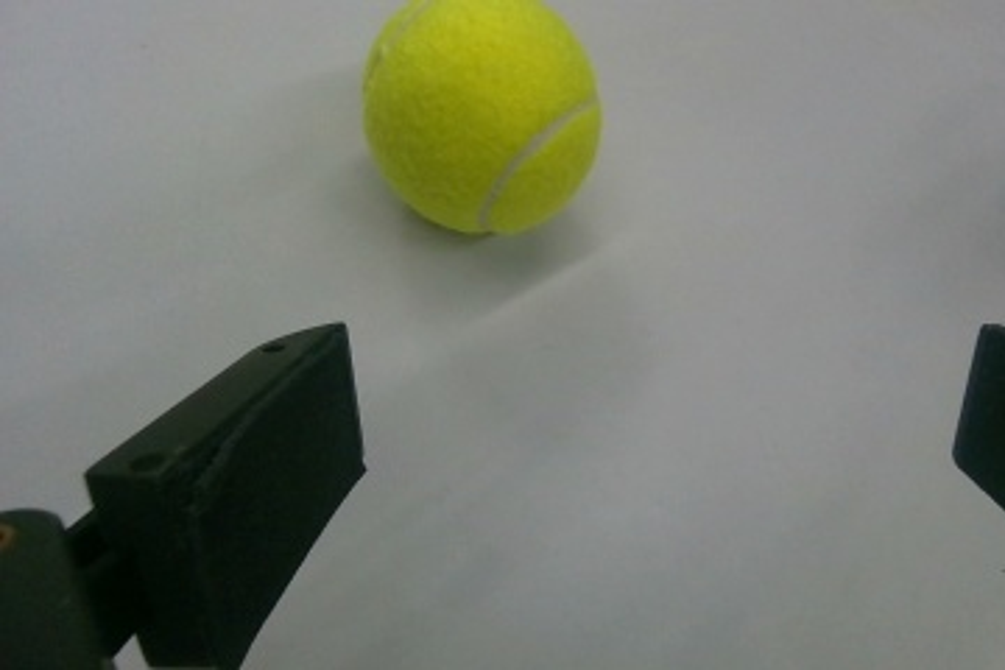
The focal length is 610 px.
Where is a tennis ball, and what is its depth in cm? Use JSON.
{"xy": [478, 90], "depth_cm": 14.2}
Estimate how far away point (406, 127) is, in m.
0.147
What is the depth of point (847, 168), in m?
0.263
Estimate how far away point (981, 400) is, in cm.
8.7
